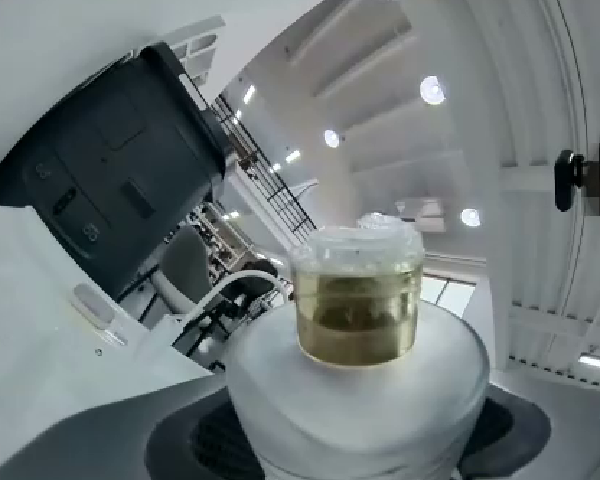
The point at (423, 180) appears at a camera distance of 16.0 ft.
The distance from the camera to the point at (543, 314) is 4.6 ft.
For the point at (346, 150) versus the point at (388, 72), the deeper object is the point at (346, 150).
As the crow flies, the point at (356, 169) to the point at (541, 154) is 19.5 ft.
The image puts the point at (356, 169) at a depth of 21.6 ft.
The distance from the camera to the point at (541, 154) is 2.8 ft.
